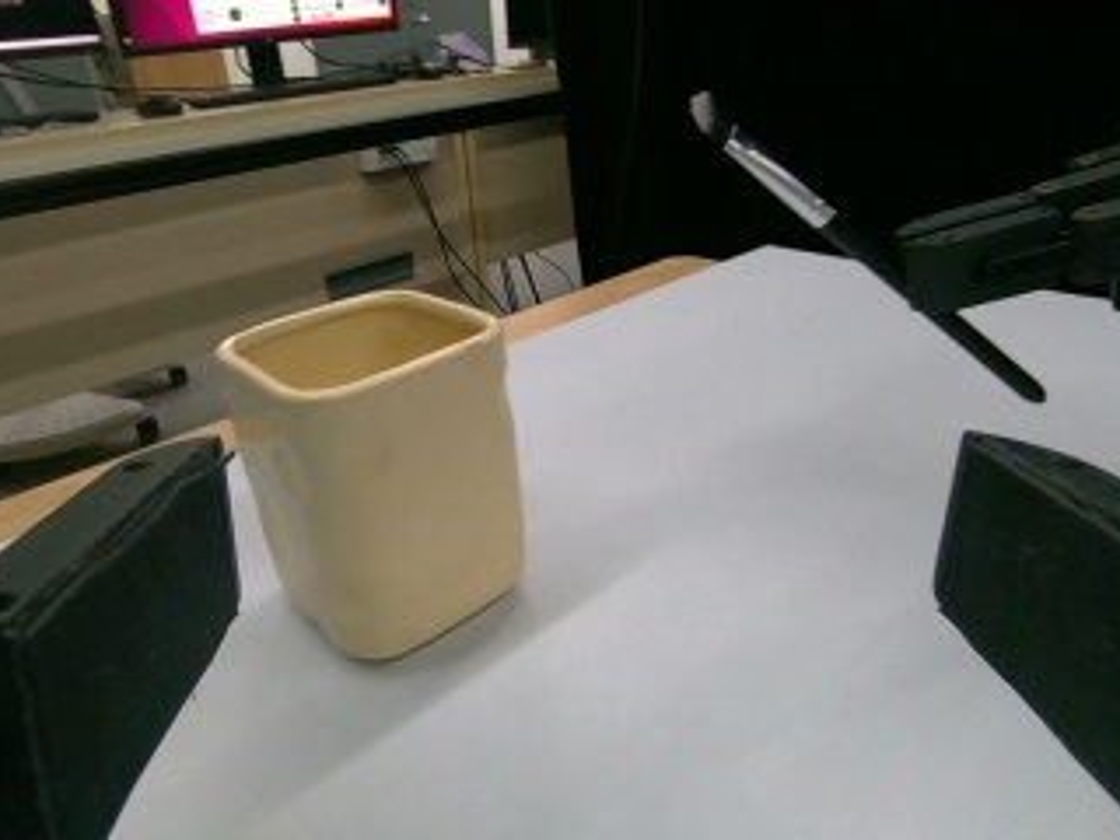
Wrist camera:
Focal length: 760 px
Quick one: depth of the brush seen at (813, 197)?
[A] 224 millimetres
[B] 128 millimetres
[A]
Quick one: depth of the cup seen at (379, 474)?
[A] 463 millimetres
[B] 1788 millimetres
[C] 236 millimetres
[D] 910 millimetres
[C]
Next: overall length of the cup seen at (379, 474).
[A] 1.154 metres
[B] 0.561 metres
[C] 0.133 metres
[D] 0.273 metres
[C]
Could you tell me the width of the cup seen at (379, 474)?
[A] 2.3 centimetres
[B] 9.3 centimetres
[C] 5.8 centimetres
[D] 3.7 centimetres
[B]
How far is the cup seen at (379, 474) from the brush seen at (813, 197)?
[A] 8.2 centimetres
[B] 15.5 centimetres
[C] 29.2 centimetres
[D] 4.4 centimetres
[B]
